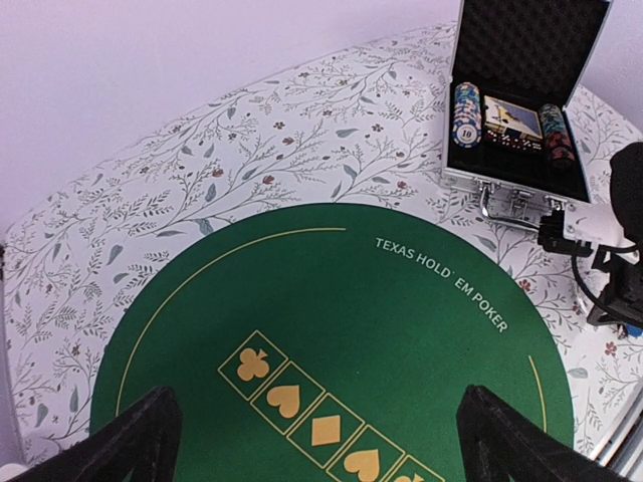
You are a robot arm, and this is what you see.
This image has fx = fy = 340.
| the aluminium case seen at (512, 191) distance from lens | 36 cm |
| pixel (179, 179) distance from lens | 44 cm |
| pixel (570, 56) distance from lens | 36 cm |
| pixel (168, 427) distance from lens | 8 cm |
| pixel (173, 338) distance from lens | 32 cm |
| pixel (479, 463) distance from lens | 8 cm |
